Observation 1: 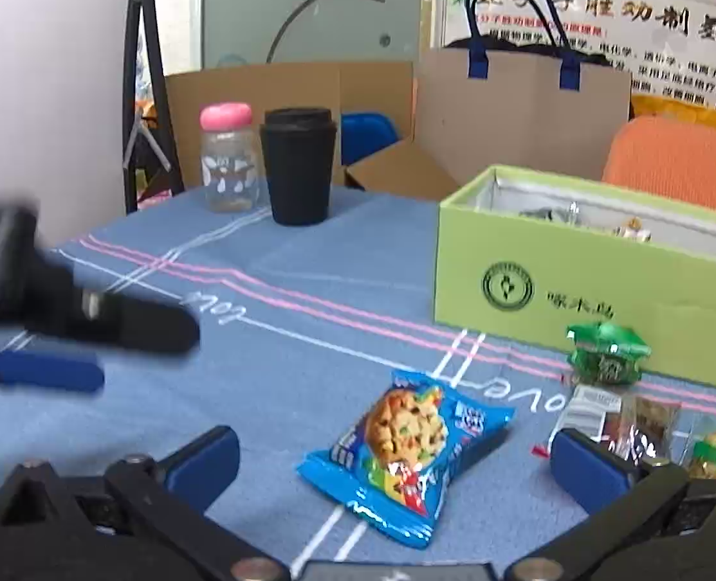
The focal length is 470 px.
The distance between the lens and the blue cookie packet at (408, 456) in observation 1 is 20.1 cm.
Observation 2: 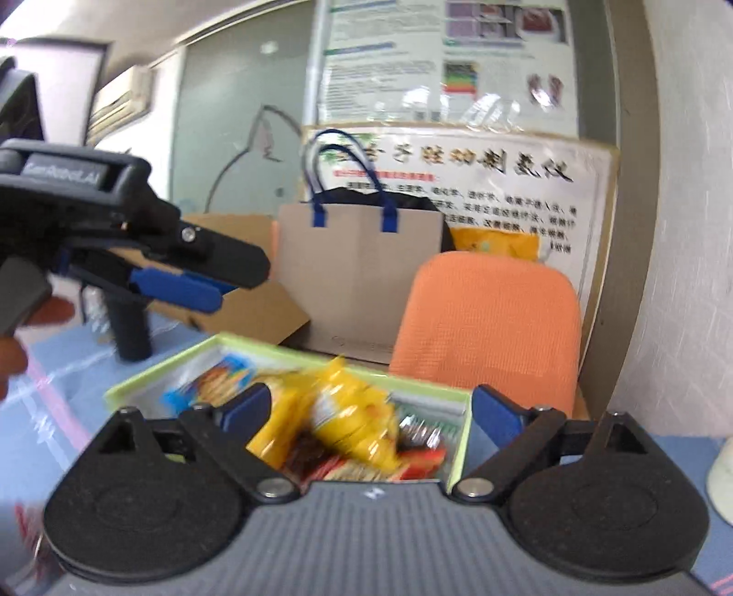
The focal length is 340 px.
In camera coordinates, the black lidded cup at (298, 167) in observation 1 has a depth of 50.2 cm.
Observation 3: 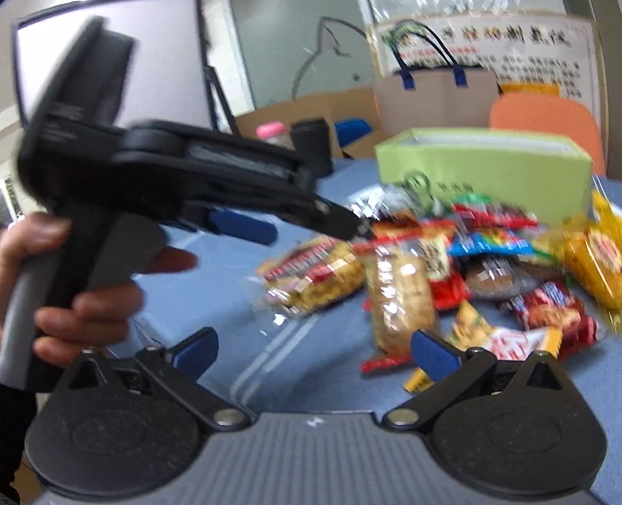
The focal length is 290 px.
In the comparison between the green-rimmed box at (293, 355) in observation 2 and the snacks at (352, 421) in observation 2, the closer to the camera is the snacks.
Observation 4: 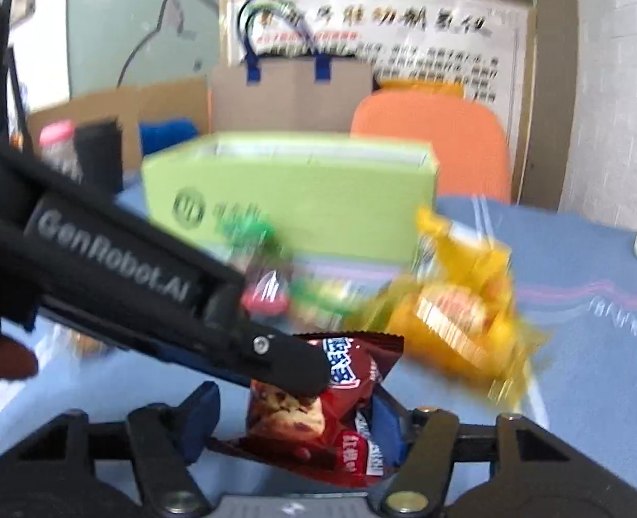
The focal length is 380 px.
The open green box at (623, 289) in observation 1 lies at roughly 27.1 cm from the camera.
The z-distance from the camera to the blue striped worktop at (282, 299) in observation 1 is 38.4 cm.
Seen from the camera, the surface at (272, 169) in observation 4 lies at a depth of 32.8 cm.
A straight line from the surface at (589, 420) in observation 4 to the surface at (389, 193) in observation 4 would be 22.7 cm long.
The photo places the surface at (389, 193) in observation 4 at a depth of 31.3 cm.
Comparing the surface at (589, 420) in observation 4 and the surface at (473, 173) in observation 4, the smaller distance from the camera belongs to the surface at (589, 420) in observation 4.
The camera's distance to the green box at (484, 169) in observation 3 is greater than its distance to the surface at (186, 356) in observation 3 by 20.3 cm.
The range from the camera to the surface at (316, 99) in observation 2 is 97.8 cm.
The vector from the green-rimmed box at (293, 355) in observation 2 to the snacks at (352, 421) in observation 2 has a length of 12.2 cm.
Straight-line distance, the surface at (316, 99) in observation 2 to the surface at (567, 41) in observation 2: 82.5 cm.
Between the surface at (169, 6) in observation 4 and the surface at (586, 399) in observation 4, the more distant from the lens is the surface at (169, 6) in observation 4.
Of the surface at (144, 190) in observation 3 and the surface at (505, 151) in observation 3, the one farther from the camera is the surface at (505, 151) in observation 3.
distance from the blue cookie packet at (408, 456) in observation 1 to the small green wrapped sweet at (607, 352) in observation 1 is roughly 14.1 cm
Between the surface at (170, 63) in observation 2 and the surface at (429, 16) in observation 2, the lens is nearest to the surface at (429, 16) in observation 2.
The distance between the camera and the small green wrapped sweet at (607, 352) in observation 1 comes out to 25.5 cm.
